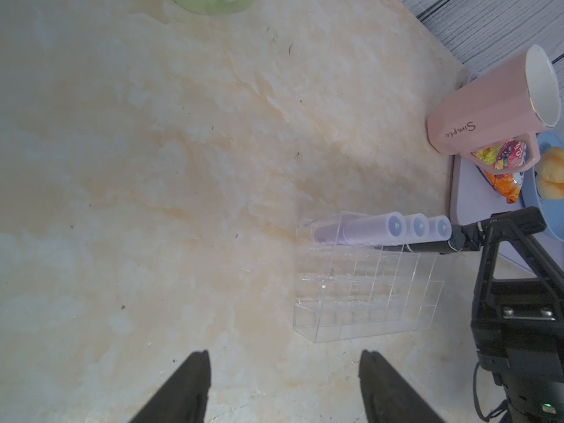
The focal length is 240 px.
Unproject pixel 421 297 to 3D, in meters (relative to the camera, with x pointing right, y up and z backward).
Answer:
(0.175, -0.101, -0.296)

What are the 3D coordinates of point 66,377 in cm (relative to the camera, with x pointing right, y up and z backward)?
(-13.8, -9.9, -14.3)

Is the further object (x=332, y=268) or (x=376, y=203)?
(x=376, y=203)

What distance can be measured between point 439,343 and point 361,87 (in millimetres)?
316

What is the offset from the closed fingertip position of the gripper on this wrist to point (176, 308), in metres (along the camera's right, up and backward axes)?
(-0.079, -0.015, -0.084)

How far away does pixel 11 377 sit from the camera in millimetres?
133

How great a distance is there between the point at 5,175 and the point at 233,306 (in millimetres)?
170

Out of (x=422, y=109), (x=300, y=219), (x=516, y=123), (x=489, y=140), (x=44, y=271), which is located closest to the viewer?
(x=44, y=271)

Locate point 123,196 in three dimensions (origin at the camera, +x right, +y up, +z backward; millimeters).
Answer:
(-116, 9, -171)

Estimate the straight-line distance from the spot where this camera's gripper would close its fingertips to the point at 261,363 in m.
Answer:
0.13

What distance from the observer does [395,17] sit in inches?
13.53

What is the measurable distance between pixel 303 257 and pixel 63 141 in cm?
20.3

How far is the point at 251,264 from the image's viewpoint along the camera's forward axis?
0.677 ft

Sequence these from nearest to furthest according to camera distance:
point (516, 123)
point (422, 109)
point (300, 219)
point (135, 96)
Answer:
point (135, 96) < point (300, 219) < point (516, 123) < point (422, 109)

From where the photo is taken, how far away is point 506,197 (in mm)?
384

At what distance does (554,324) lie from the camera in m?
0.16

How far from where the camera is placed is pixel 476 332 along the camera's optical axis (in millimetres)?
189

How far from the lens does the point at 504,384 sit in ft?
0.61

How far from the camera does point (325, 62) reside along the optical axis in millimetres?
276

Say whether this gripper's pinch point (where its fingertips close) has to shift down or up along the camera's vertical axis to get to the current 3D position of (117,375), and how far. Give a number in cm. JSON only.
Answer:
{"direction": "down", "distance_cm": 5.0}

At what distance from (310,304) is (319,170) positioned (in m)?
0.13

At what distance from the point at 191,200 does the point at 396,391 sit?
174mm

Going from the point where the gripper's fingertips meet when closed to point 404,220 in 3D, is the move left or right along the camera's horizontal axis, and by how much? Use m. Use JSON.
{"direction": "right", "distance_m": 0.078}

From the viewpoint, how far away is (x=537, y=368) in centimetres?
16.6

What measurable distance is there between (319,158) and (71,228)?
0.22 m

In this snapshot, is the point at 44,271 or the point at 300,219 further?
the point at 300,219
